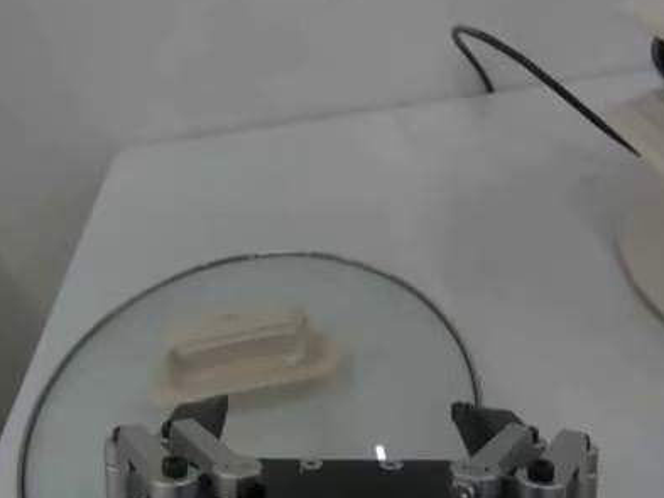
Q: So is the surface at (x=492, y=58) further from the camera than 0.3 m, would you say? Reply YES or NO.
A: YES
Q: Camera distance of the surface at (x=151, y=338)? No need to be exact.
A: Depth: 0.38 m.
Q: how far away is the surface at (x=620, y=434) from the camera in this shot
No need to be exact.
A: Maybe 0.29 m.
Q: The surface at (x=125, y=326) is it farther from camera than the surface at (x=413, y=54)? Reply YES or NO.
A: NO
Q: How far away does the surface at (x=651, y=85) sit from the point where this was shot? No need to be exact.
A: The surface at (x=651, y=85) sits about 0.68 m away.
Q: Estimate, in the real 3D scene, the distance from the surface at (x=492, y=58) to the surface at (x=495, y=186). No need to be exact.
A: Somewhere around 0.22 m.
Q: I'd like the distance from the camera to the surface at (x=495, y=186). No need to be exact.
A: Depth: 0.49 m.
